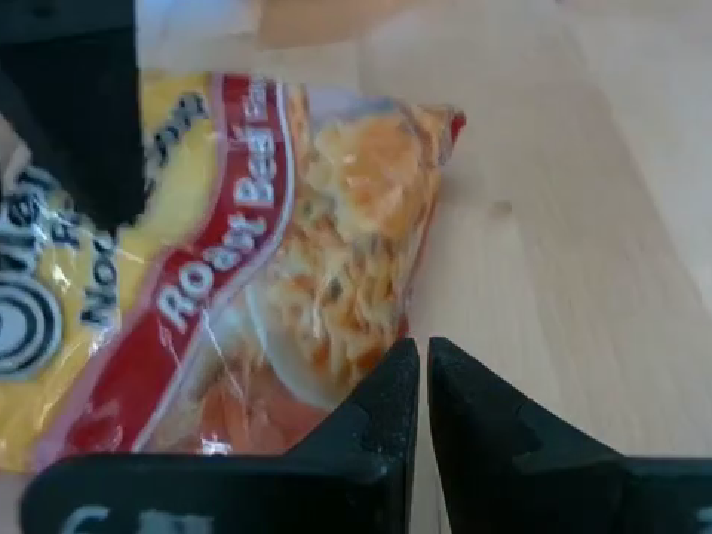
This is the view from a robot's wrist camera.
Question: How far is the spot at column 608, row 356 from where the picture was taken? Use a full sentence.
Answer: From the lens, the spot at column 608, row 356 is about 13.0 cm away.

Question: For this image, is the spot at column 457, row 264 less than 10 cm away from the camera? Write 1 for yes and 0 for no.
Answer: 0

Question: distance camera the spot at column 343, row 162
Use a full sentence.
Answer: Relative to the camera, the spot at column 343, row 162 sits at a depth of 12.3 cm.

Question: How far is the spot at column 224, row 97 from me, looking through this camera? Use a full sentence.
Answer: In this image, the depth of the spot at column 224, row 97 is roughly 12.9 cm.

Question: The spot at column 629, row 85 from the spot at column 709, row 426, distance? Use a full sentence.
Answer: The direct distance between the spot at column 629, row 85 and the spot at column 709, row 426 works out to 13.6 cm.

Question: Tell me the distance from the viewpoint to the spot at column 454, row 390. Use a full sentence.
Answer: From the viewpoint of this photo, the spot at column 454, row 390 is 7.9 cm away.

